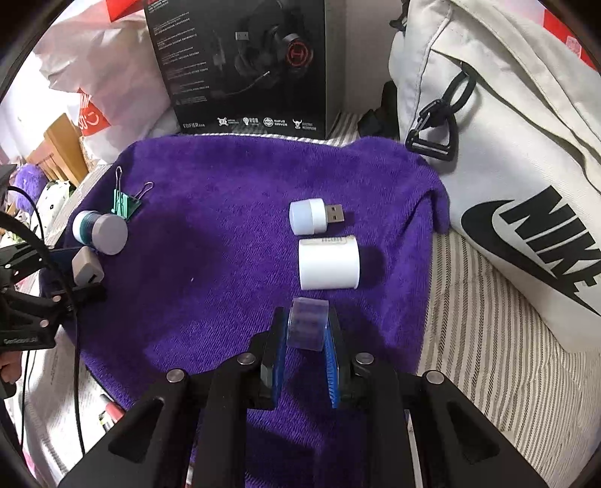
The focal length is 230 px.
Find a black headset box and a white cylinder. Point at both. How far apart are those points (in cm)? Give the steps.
Black headset box: pixel (247, 67), depth ≈ 16.8 cm
White cylinder: pixel (328, 261), depth ≈ 11.8 cm
Difference across the image ≈ 20.4 cm
Depth difference = 16.8 - 11.8 = 5.0 cm
Total distance = √(difference across the image² + depth difference²) = √(20.4² + 5.0²) = 21.0 cm
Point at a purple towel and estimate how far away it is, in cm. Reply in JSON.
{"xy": [203, 270], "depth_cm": 14.8}
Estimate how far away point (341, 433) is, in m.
0.092
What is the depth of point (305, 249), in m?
0.121
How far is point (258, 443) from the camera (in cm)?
9.1
